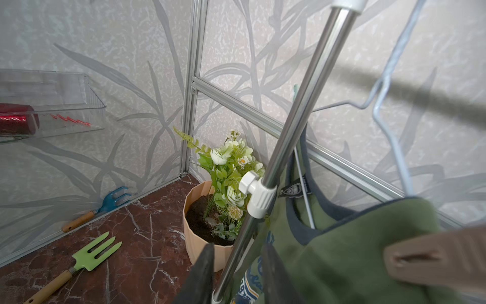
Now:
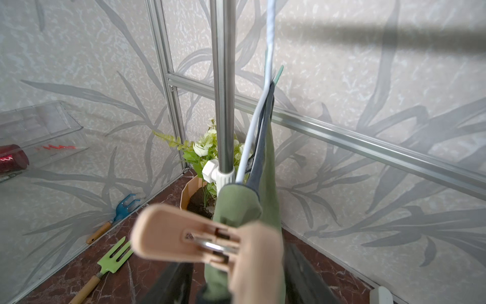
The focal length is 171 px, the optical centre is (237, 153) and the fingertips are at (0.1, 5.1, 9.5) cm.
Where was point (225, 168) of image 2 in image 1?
[269, 184]
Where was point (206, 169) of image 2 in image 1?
[246, 180]
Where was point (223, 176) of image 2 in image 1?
[266, 191]
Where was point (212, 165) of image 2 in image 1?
[252, 177]
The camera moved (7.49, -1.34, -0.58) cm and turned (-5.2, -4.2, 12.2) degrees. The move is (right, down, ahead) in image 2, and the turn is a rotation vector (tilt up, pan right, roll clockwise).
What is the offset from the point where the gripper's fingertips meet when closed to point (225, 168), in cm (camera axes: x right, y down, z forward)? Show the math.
Match in image 1: (269, 184)
Lens distortion: small
With the camera's turn undone = (269, 184) rotated by (5.2, 4.2, -12.2) degrees = (286, 160)
Shift in x = 286 − 225 = 61 px
Pixels from centre = 286 − 237 = 49 px
Depth = (focal length × move right − pixels from centre × move ahead) ÷ shift = (171 × 7.49 − 49 × (-0.58)) ÷ 61 = (1280.79 − (-28.42)) ÷ 61 = 1309.21 ÷ 61 = 21.5 cm
Right of the camera = (x − centre x) × depth ÷ focal length = (225 − 237) × 21.5 ÷ 171 = -1.5 cm
Down from the camera = (y − centre y) × depth ÷ focal length = (168 − 153) × 21.5 ÷ 171 = 1.9 cm
From the fingertips = (right, down, depth) − fingertips = (-1.5, 1.9, 21.5) − (0.1, 5.1, 9.5) = (-1.6, -3.2, 12.0) cm
Would the fingertips close on that exact spot? no
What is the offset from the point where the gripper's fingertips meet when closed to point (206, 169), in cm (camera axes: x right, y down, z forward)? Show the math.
Match in image 1: (246, 180)
Lens distortion: small
With the camera's turn undone = (246, 180) rotated by (5.2, 4.2, -12.2) degrees = (262, 161)
Shift in x = 262 − 206 = 56 px
Pixels from centre = 262 − 237 = 25 px
Depth = (focal length × move right − pixels from centre × move ahead) ÷ shift = (171 × 7.49 − 25 × (-0.58)) ÷ 56 = (1280.79 − (-14.5)) ÷ 56 = 1295.29 ÷ 56 = 23.1 cm
Right of the camera ≈ -4.1 cm
Down from the camera ≈ 2.0 cm
From the fingertips = (right, down, depth) − fingertips = (-4.1, 2.0, 23.1) − (0.1, 5.1, 9.5) = (-4.2, -3.1, 13.6) cm
Would the fingertips close on that exact spot? no
